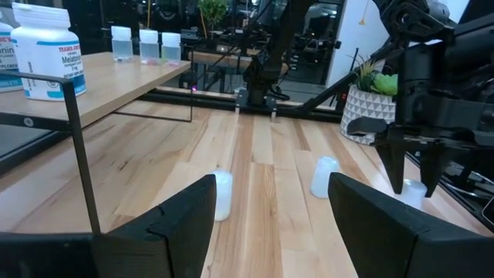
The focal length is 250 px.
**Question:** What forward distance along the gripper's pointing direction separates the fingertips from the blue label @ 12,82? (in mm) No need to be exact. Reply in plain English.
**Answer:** Roughly 157 mm ahead of the tips.

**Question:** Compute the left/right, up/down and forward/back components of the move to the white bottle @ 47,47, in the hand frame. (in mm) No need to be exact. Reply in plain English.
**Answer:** 195 mm to the left, 59 mm up and 143 mm forward, gripper frame.

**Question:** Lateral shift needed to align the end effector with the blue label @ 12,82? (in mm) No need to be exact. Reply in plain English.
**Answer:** Around 250 mm to the left.

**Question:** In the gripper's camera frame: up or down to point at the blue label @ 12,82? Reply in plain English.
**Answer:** I'd say up.

